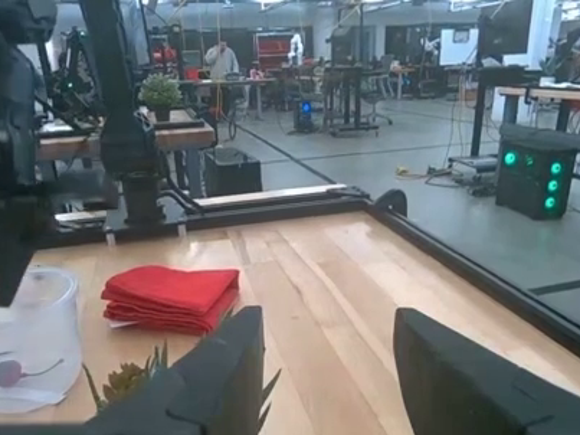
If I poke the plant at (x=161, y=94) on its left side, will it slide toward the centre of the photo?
Yes
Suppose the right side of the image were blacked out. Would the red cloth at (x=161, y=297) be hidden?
No
